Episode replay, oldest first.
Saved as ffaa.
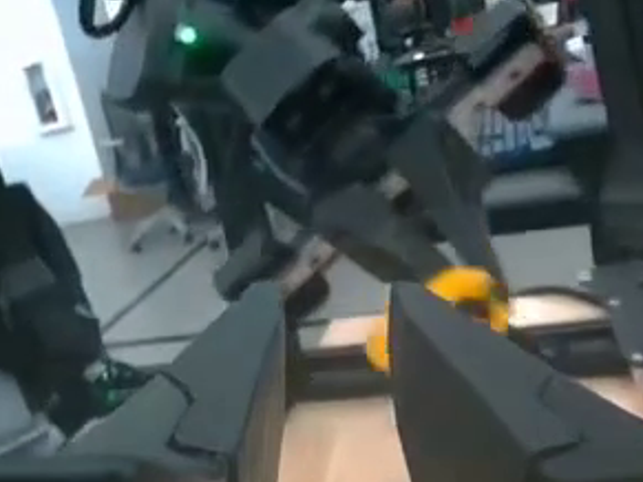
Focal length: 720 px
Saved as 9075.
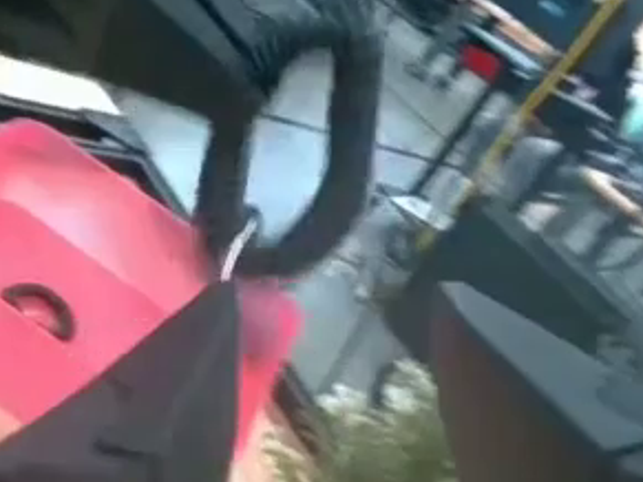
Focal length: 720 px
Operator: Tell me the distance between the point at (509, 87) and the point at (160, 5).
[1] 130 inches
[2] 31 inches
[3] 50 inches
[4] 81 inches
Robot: [1]
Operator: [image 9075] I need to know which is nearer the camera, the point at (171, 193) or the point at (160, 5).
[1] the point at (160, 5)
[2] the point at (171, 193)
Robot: [1]
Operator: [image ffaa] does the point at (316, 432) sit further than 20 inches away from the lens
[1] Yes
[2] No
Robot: [1]
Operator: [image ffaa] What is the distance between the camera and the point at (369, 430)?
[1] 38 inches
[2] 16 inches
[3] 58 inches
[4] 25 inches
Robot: [4]
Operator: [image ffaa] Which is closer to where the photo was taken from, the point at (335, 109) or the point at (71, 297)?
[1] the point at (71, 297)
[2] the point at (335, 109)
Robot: [2]
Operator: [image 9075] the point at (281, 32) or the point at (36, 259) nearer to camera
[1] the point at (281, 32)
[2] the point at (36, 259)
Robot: [1]
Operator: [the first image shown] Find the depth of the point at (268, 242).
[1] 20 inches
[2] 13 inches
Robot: [2]
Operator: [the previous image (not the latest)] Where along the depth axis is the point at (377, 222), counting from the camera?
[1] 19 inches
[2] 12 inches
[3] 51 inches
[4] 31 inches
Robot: [2]
